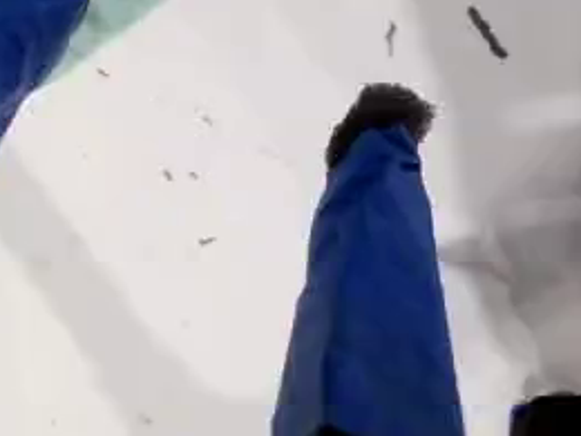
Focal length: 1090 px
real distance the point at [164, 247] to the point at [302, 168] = 6.1 centimetres.
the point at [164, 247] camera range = 34.9 centimetres.
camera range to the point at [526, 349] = 32.0 centimetres.
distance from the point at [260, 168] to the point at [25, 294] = 11.3 centimetres.
